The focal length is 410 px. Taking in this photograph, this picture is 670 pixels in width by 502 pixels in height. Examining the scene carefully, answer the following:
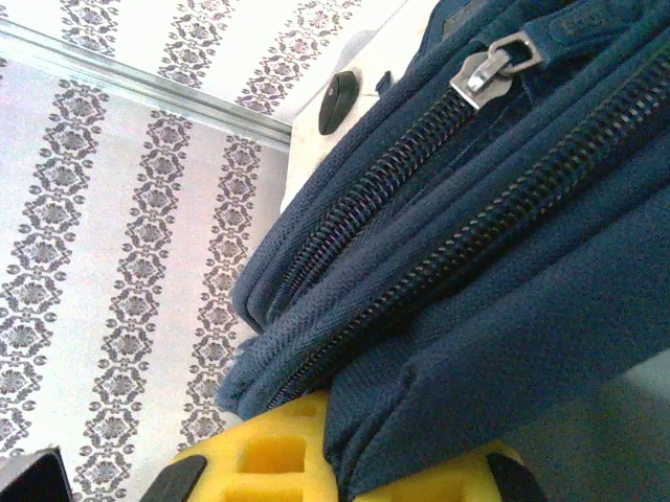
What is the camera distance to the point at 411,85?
79 millimetres

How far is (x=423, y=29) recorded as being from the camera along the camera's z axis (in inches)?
17.89

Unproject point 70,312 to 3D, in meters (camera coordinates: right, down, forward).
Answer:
(-0.385, 0.083, 0.593)

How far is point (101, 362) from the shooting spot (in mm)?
602

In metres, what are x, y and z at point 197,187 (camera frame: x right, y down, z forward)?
(-0.243, -0.119, 0.723)

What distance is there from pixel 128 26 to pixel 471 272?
2.283 feet

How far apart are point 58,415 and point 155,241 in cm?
28.3

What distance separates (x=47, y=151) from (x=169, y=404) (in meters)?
0.427

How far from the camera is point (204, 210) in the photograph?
2.373 feet

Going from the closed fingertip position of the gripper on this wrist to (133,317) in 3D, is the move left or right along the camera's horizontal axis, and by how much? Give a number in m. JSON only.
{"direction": "left", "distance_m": 0.314}

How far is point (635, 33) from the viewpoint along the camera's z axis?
6.1cm

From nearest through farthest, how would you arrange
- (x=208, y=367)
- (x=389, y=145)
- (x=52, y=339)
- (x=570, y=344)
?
(x=570, y=344) < (x=389, y=145) < (x=52, y=339) < (x=208, y=367)

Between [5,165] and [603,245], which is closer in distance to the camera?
[603,245]

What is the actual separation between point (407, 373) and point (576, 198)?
3.7 centimetres

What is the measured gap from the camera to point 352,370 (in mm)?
70

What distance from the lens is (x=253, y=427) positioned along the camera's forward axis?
0.072m

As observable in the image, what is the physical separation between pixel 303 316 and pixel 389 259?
0.71 inches

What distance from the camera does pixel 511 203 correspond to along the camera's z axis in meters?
0.062

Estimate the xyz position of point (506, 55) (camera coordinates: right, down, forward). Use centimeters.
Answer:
(3.0, -3.5, 7.1)

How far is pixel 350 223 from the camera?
0.260 ft

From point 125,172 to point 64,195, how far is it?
3.72 inches

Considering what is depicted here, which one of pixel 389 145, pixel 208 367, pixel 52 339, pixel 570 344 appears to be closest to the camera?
pixel 570 344

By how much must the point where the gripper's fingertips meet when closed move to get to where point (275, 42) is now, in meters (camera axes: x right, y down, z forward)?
(-0.087, -0.346, 0.503)

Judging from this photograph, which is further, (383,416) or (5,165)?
(5,165)

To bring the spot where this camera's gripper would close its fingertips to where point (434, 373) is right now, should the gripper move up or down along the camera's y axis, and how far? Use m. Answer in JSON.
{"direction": "up", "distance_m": 0.018}

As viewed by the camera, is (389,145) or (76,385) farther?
(76,385)

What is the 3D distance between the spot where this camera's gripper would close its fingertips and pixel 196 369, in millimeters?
638
